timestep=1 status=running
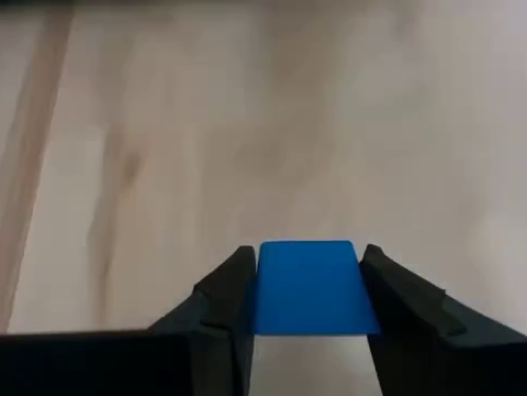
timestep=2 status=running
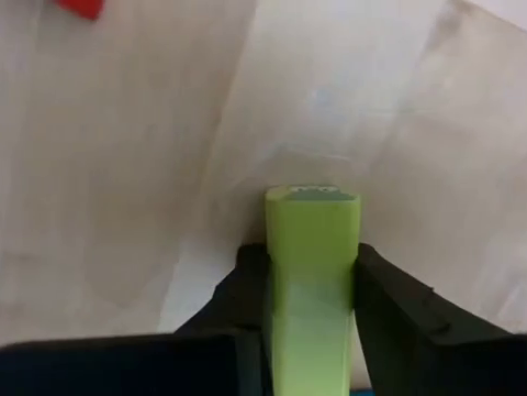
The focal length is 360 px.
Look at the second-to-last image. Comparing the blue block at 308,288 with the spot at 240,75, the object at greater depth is the spot at 240,75.
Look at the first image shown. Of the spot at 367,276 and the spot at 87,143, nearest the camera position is the spot at 367,276.
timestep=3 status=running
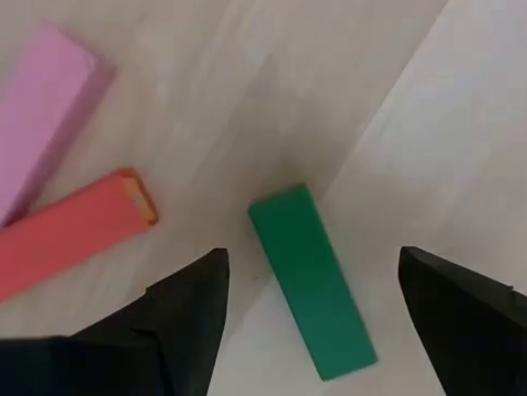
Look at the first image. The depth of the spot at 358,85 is 21.8 cm.
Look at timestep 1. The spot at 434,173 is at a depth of 18.7 cm.
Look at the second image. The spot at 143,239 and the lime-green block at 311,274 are 4.6 cm apart.
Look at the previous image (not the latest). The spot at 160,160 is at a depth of 9.2 cm.
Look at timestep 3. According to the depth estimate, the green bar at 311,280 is 14.1 cm from the camera.
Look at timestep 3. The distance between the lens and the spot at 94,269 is 15.5 cm.
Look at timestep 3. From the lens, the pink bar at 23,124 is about 13.9 cm away.
